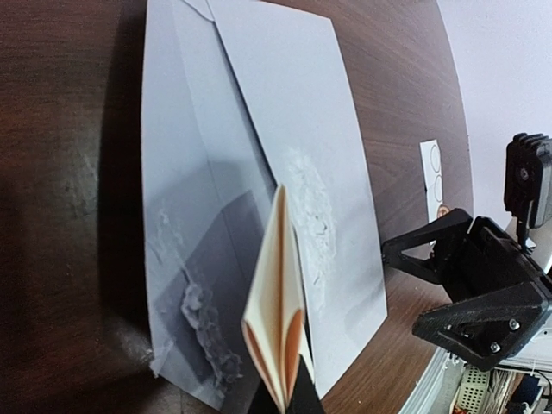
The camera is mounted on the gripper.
Could you estimate how much farther the point at (x=358, y=59) is from the camera than the point at (x=55, y=285)? [inches] Reply in plain English. Answer: Depth difference is 4.8 inches.
Does the point at (x=447, y=191) sit beyond the 20 inches mark from the camera? Reply YES or NO. Answer: NO.
Distance of the point at (x=235, y=65) from the lens? [inches] Reply in plain English. Answer: I'd say 4.3 inches.
What distance is there between the point at (x=264, y=185) and the point at (x=358, y=59)? [inches] Reply in plain English. Answer: That's roughly 5.4 inches.
